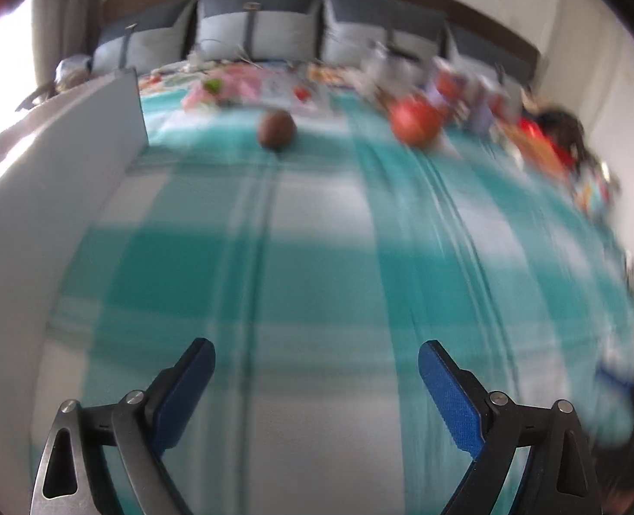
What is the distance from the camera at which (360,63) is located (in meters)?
0.921

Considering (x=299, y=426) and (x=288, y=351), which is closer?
(x=299, y=426)

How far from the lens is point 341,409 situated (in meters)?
0.117

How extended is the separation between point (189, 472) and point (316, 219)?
182 mm

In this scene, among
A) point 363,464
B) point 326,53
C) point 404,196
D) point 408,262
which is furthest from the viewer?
point 326,53

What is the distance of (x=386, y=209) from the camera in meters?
0.216

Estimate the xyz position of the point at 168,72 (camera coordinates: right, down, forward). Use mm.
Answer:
(-608, -774, 782)

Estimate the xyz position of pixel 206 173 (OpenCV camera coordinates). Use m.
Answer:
(-0.100, -0.077, 0.220)

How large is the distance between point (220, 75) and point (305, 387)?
0.398 meters

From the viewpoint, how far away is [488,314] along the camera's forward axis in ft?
0.536

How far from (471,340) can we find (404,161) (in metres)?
0.206

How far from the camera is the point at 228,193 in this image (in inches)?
8.08

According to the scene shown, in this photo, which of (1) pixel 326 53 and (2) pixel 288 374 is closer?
(2) pixel 288 374

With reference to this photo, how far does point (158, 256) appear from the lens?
0.158m

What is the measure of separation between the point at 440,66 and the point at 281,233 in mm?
388

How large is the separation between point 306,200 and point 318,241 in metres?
0.043

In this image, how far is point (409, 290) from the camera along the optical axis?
6.62 inches

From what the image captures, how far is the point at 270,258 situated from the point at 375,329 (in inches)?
3.08

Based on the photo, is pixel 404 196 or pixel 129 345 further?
pixel 404 196

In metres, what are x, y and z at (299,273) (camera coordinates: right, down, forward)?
(-0.011, 0.010, 0.166)

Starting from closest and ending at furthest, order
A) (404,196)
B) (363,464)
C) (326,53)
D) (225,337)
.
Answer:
(363,464) → (225,337) → (404,196) → (326,53)

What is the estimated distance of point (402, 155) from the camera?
0.287 metres

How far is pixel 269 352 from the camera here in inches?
5.20
